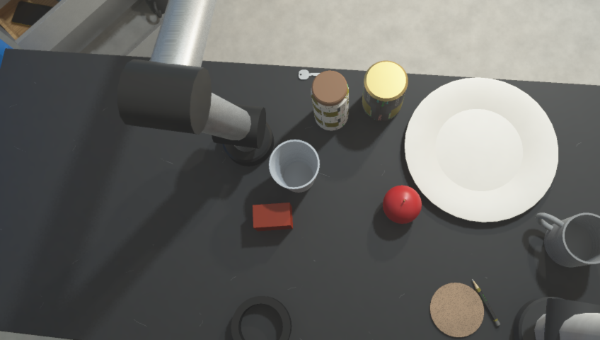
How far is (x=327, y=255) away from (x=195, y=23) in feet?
1.64

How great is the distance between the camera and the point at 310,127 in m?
1.02

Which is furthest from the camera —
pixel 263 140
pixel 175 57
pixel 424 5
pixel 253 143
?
pixel 424 5

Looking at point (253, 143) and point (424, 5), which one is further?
point (424, 5)

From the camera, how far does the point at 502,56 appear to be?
5.547 feet

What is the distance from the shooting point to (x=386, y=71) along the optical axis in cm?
91.4

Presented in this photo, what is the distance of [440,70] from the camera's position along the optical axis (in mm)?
1696

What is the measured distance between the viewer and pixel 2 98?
1.08 metres

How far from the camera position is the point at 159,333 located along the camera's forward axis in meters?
0.95

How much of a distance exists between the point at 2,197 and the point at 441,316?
0.84 meters

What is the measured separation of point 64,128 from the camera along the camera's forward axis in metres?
1.06

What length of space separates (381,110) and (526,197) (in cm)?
29.6

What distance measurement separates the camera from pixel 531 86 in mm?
1002

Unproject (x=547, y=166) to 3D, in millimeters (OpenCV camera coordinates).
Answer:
(436, -7, 950)

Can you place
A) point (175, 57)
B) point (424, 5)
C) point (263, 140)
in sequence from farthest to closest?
1. point (424, 5)
2. point (263, 140)
3. point (175, 57)

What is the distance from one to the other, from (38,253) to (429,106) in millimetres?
772

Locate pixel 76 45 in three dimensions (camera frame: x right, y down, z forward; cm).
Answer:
(-68.2, -37.8, 164.5)

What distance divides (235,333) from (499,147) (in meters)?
0.57

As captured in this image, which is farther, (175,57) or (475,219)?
(475,219)

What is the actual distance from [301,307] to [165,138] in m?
0.41

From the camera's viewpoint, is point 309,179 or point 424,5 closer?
point 309,179

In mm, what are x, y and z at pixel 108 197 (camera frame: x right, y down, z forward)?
(-360, 53, 1016)

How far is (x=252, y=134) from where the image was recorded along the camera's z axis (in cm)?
88.3
